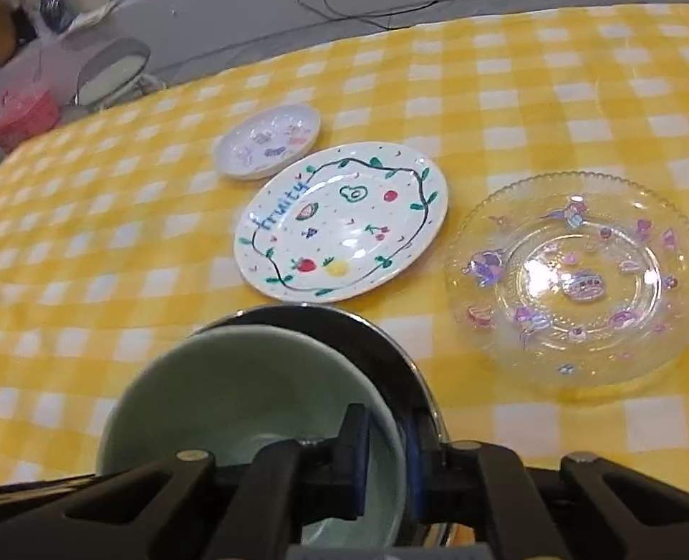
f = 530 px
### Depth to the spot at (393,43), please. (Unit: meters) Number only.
0.496

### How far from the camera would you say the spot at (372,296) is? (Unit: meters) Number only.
0.298

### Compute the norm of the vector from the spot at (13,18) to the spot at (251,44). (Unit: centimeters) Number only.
120.2

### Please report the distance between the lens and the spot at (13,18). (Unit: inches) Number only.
70.4

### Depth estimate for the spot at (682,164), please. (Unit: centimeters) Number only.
29.0

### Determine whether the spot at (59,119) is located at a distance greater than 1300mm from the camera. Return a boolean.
true

